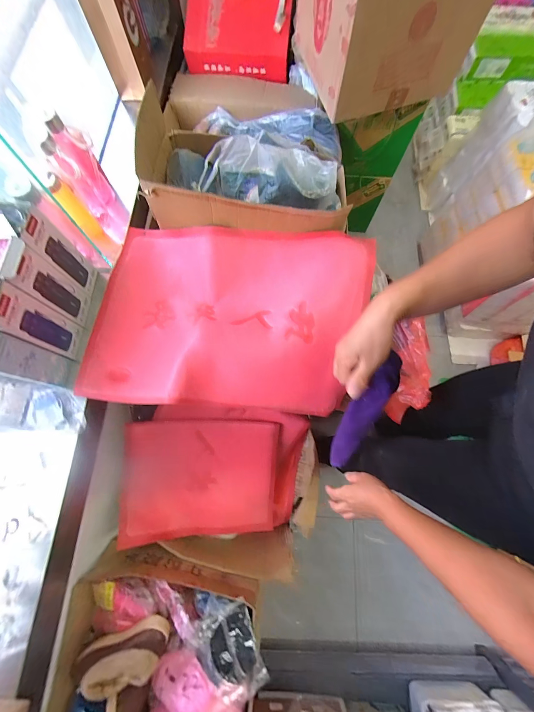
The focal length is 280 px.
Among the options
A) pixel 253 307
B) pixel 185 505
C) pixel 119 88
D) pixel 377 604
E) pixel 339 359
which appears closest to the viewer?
pixel 339 359

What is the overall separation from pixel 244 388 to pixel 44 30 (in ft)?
3.657

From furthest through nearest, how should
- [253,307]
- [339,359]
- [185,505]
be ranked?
[185,505], [253,307], [339,359]

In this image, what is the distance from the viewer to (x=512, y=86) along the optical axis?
100.0cm

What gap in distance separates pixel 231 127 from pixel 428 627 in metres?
1.937

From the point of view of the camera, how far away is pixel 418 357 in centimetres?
65.8

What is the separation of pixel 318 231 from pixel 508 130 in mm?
999

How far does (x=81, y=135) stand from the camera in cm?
67.9

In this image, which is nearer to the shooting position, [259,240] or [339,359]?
[339,359]

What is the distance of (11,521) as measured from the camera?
51.0cm

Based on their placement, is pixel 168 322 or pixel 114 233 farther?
pixel 114 233

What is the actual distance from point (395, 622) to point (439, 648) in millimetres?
139

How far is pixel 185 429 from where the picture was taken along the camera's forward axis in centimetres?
83.6

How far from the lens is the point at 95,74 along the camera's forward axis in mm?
880

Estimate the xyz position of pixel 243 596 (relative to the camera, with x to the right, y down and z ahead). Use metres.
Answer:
(-0.057, 0.572, 0.659)

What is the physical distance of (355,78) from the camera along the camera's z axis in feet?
2.253

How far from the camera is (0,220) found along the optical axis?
0.502 meters

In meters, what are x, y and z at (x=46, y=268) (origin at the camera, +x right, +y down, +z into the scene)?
(-0.467, -0.185, 0.587)

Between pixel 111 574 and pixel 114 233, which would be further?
pixel 114 233

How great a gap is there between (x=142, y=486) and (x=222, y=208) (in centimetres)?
75.8

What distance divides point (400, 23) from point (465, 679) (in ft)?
5.814

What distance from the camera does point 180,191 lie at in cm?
57.5

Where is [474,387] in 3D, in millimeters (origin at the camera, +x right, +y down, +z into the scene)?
(470, 71, 630)
